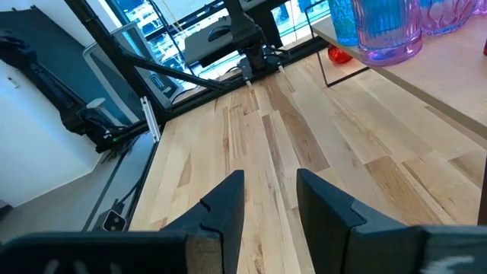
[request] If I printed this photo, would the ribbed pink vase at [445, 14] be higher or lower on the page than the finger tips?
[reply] Higher
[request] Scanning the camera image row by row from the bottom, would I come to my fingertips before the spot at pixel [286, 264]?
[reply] No
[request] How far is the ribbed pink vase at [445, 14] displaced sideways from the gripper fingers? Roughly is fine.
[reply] 8in right
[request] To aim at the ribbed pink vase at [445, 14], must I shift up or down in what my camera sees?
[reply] Up
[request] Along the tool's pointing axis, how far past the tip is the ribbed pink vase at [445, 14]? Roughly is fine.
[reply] Roughly 8in
